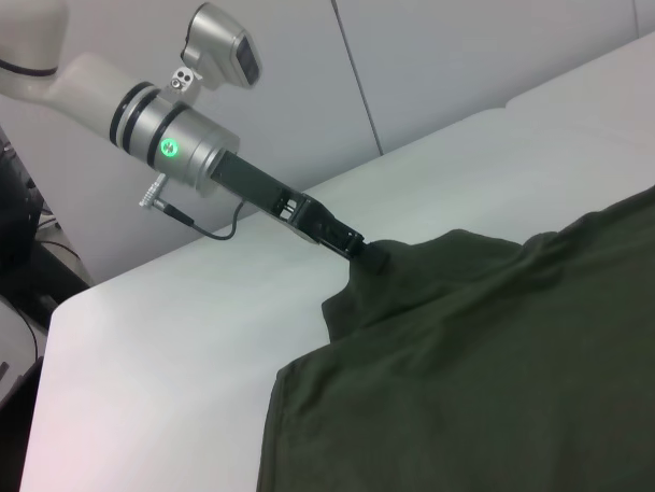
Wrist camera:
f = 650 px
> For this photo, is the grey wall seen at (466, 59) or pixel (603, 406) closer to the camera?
It's pixel (603, 406).
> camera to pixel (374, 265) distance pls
Its depth is about 20.8 inches.
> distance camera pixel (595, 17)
33.3 inches or so.
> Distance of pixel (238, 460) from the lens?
It's about 16.8 inches away.
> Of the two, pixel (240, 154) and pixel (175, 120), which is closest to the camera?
It looks like pixel (175, 120) is nearer.
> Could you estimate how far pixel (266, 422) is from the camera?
The camera is 17.2 inches from pixel (266, 422).
